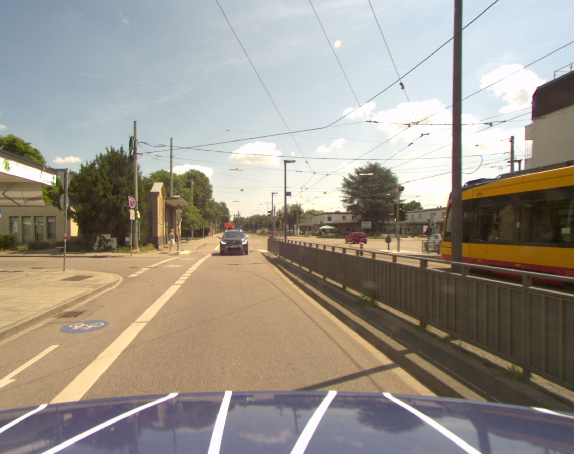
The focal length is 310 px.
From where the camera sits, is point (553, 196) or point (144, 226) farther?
point (144, 226)

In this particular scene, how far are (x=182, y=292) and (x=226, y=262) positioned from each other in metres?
7.57

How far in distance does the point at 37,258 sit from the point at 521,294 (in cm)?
2112

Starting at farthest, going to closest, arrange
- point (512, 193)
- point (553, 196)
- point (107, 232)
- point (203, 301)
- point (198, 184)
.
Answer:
point (198, 184), point (107, 232), point (512, 193), point (553, 196), point (203, 301)

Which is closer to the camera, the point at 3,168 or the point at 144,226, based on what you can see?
the point at 3,168

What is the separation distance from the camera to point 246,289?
8.27 metres

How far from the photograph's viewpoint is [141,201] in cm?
1991

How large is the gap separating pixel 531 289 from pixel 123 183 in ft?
66.2

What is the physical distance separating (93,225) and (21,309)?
48.8 feet

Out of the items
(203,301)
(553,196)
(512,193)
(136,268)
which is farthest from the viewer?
(136,268)

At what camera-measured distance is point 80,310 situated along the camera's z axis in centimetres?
599

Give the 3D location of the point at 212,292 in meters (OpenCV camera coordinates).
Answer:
(-2.10, 1.76, 8.09)

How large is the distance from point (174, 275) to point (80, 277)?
3.28 metres

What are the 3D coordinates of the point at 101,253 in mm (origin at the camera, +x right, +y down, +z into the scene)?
(-11784, 1679, 17566)

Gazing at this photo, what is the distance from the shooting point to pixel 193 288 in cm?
848

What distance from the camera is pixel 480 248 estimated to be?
12.0 meters

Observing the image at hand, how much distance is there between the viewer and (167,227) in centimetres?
2626

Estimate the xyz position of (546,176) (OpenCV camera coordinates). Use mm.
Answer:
(6855, -1361, 10049)

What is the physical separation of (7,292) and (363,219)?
3151 inches

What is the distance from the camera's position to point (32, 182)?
839 cm

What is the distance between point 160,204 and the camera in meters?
23.3

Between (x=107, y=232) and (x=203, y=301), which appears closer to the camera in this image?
(x=203, y=301)

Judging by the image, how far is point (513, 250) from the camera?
1083cm
